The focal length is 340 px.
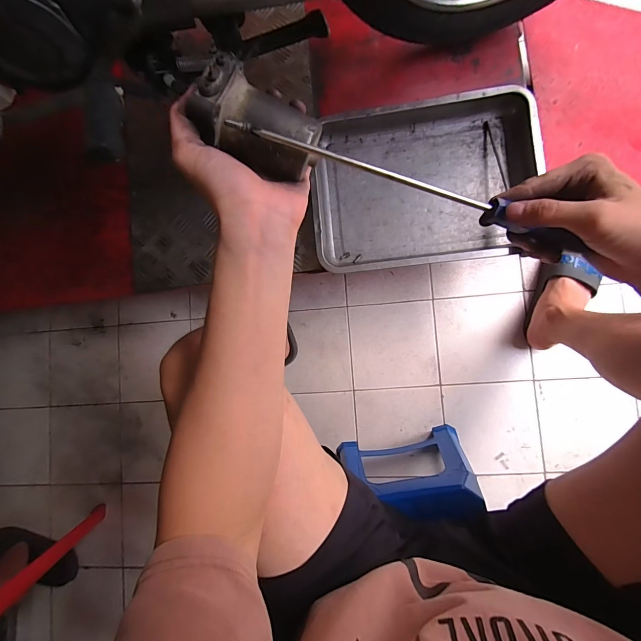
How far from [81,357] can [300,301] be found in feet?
1.939

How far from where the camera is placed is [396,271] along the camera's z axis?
802 millimetres

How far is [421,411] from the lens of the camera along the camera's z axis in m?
0.775

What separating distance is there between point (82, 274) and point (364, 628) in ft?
2.487

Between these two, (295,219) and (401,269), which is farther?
(401,269)

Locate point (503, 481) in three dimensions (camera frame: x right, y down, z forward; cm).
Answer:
(40.3, 35.4, 73.9)

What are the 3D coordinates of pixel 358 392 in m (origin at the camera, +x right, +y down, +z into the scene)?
(0.090, 0.171, 0.794)

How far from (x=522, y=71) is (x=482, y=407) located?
0.672m

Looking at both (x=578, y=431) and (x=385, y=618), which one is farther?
(x=578, y=431)

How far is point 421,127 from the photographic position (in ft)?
2.067

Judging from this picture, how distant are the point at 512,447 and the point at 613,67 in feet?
2.657

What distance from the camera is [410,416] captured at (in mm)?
777

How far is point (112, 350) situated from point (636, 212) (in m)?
1.004

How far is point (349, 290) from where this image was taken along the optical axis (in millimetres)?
815

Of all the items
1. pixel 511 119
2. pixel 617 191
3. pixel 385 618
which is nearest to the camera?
pixel 617 191

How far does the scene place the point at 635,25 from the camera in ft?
2.293

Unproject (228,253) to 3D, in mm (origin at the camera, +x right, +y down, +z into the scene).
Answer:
(-65, -47, 237)

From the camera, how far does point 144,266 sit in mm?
682

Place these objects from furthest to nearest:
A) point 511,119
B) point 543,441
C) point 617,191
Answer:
point 543,441 > point 511,119 > point 617,191

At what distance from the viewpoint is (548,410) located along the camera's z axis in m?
0.744

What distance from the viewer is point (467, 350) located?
77.4 cm

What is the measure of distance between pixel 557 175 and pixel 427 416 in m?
0.616

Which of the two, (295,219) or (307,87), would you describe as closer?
(295,219)
